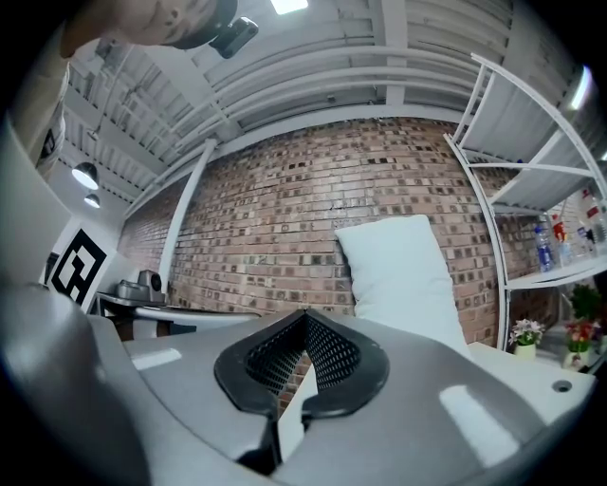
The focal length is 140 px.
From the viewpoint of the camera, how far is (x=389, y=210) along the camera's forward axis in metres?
0.672

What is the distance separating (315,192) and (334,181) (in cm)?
13.2

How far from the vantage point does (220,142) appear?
60.47 inches

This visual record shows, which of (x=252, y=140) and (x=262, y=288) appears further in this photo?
(x=252, y=140)

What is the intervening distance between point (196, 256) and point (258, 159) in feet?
3.175

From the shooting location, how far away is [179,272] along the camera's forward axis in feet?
3.351

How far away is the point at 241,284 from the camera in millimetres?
789

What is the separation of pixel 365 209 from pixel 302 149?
27.61 inches

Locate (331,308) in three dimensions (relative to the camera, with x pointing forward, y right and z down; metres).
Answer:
(0.611, 0.120, 0.315)

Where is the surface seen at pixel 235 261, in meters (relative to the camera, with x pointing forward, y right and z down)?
(0.853, -0.442, 0.137)

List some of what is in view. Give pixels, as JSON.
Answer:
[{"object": "small flower pot", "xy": [524, 334]}]

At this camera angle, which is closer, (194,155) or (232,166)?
(232,166)

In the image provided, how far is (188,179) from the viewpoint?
1.545 meters

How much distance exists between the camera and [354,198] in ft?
2.460

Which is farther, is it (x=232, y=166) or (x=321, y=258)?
(x=232, y=166)

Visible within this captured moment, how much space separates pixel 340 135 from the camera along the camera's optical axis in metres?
0.945

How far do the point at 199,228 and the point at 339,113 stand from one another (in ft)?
5.353

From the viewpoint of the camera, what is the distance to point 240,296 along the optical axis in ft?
2.517
